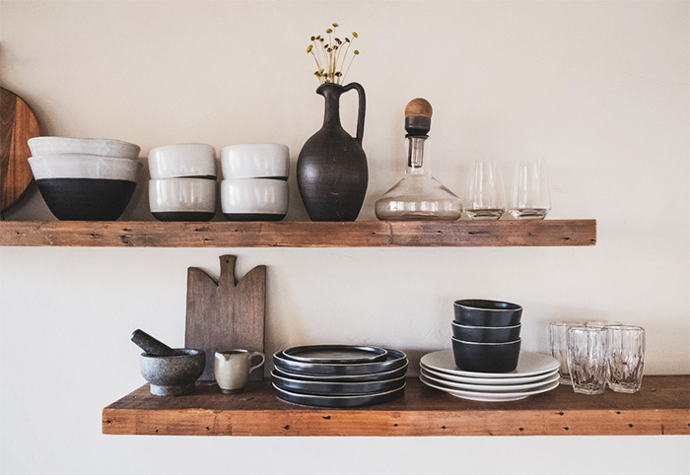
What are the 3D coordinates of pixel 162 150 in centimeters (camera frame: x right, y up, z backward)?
(-40, 19, -110)

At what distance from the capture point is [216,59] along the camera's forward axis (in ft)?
4.12

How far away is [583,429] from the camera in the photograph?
98 cm

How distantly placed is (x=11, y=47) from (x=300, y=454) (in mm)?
1239

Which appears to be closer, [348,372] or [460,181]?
[348,372]

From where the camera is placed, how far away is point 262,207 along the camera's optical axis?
1084 millimetres

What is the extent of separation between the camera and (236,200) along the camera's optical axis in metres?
1.08

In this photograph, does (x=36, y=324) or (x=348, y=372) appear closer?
(x=348, y=372)

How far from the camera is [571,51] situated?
4.06ft

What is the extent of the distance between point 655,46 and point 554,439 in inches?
38.8

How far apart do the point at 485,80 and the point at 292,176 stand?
20.8 inches

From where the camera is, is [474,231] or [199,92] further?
[199,92]

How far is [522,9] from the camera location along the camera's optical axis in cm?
124

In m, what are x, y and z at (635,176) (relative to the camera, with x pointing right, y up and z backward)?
(0.70, 0.15, -1.23)

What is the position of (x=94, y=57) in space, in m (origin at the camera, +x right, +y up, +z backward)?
(-0.63, 0.45, -1.27)

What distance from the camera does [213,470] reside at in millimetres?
1250

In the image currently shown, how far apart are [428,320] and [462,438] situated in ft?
0.99

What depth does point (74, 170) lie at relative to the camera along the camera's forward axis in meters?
1.07

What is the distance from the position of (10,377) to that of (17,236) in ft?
1.41

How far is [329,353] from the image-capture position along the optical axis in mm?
1157

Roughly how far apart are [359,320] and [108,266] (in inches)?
25.0
